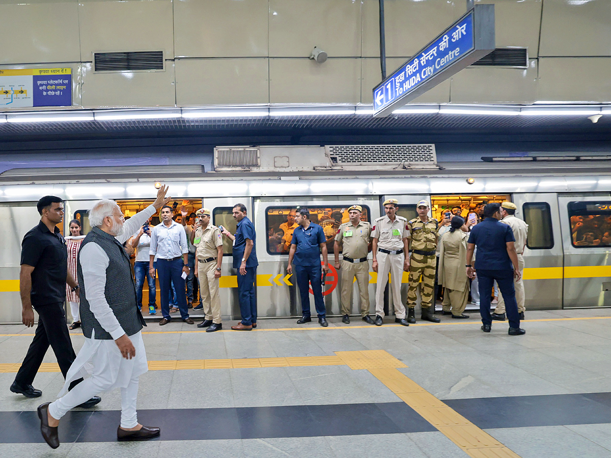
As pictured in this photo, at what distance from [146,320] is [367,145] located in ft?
15.7

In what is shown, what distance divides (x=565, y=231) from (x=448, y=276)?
2284mm

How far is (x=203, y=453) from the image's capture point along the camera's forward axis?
9.36ft

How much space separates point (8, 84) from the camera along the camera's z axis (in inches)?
318

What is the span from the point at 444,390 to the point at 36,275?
3651mm

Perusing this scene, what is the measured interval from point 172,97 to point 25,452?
21.8 ft

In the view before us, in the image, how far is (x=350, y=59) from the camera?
331 inches

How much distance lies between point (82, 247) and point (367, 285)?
4.74 meters

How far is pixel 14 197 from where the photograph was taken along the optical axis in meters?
7.05

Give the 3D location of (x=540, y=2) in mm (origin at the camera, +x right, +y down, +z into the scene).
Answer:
(4458, -4284, 8445)

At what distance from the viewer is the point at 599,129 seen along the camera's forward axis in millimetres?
10773

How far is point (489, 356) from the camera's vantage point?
16.4 feet

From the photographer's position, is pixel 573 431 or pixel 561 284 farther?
pixel 561 284

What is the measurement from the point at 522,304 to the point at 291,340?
3590 mm

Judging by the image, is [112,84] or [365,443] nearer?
[365,443]

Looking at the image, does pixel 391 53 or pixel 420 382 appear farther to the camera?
pixel 391 53

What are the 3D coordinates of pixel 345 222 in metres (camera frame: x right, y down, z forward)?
(0.67, -0.11, 7.37)

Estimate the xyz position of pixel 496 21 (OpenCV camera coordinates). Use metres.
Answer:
(3.68, -4.01, 8.61)

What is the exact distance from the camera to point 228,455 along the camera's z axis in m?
2.82

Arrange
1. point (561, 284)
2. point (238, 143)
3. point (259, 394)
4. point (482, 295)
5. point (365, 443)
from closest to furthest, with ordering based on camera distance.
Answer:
1. point (365, 443)
2. point (259, 394)
3. point (482, 295)
4. point (561, 284)
5. point (238, 143)

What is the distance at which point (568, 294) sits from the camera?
25.1 ft

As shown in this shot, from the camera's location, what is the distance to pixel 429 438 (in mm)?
3023

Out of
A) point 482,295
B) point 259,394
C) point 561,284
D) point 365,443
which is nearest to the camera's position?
point 365,443
